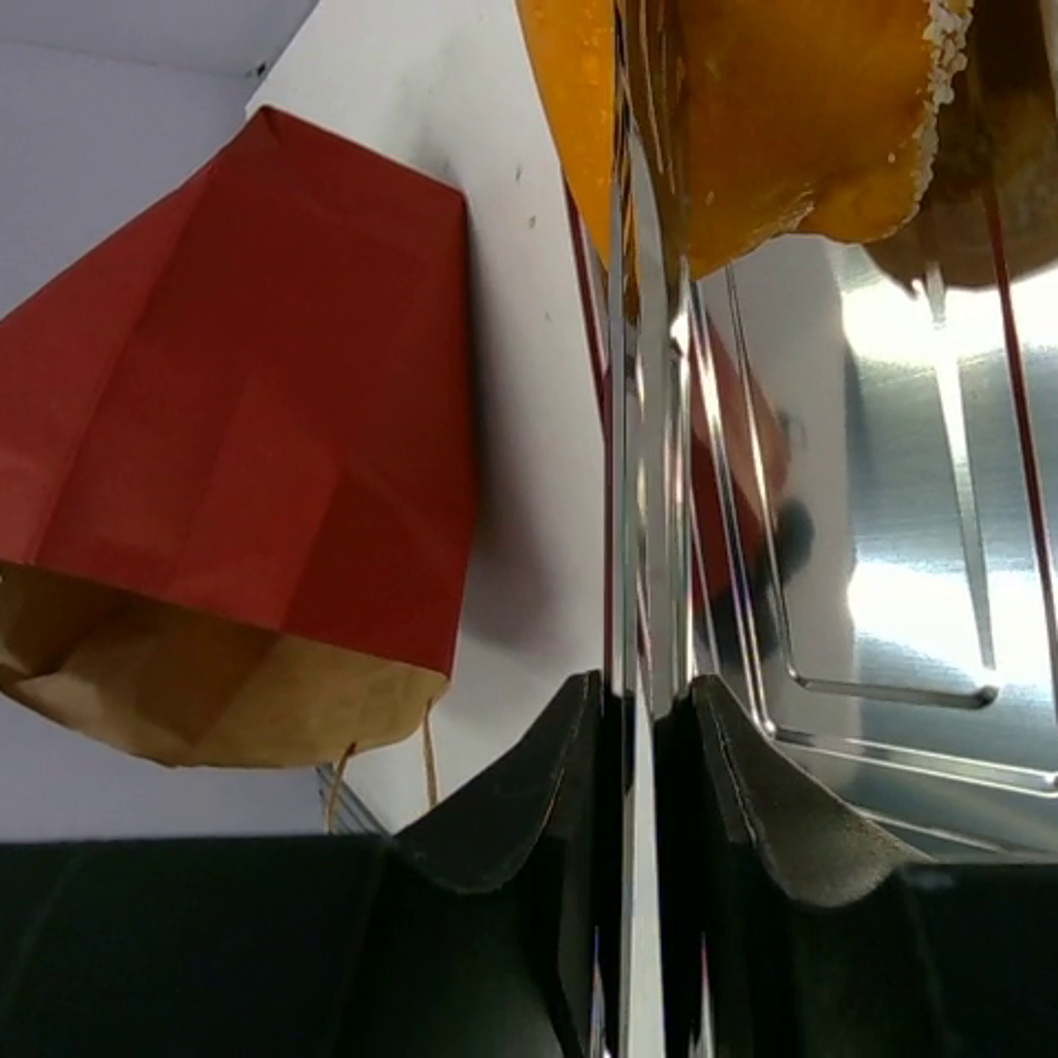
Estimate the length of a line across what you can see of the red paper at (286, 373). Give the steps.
True span ≈ 22.4 cm
Endpoints: (20, 306), (470, 420)
Span in pixels = √((470 − 20)² + (420 − 306)²) = 464 px
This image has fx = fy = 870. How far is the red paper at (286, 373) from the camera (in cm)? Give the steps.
Depth = focal length × true span ÷ span in pixels = 870 × 22.4 ÷ 464 = 42.0 cm
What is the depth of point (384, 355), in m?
0.434
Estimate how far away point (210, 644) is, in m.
0.549
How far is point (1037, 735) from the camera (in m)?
0.238
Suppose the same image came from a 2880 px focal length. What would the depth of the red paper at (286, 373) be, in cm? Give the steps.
Depth = focal length × true span ÷ span in pixels = 2880 × 22.4 ÷ 464 = 139.0 cm
